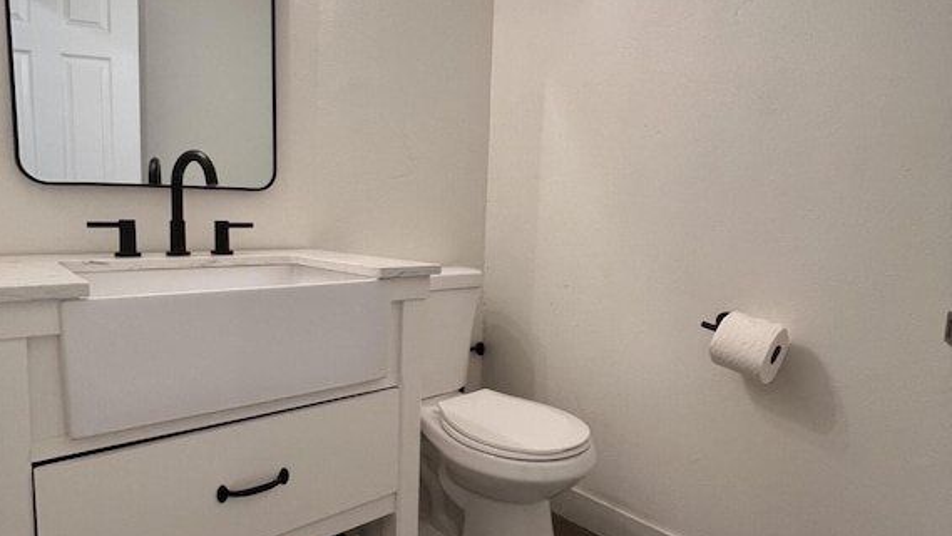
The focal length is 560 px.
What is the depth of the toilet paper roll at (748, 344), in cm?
131.3
